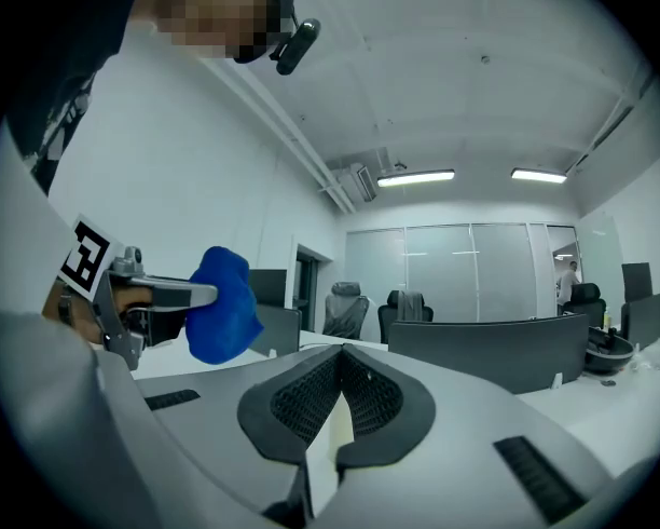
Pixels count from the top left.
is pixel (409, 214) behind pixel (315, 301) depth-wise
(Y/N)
N

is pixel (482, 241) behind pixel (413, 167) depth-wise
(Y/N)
N

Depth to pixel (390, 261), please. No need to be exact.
~2.7 metres

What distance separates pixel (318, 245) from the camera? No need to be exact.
~2.7 metres

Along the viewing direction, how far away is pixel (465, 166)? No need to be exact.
~2.2 metres

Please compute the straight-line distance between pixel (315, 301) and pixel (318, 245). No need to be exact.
~1.1 metres

